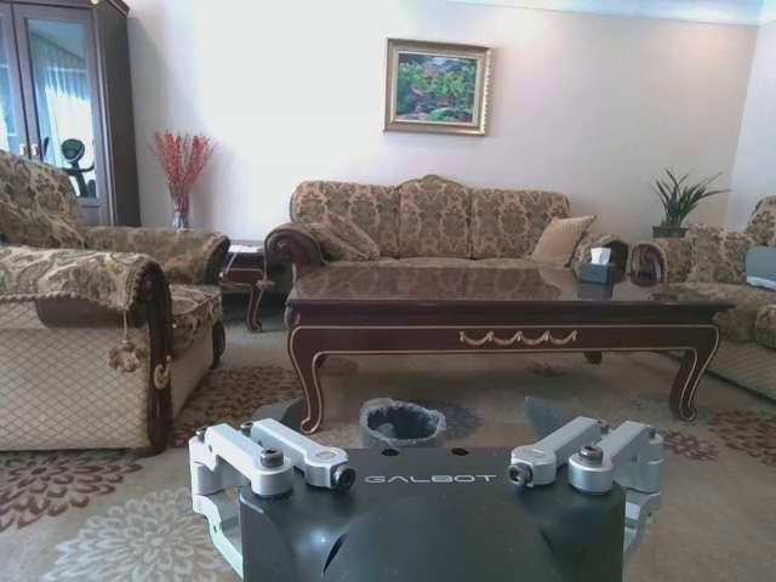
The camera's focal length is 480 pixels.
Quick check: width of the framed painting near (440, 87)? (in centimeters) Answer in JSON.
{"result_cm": 77.2}

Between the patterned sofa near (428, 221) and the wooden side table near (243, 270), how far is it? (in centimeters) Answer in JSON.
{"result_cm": 137.3}

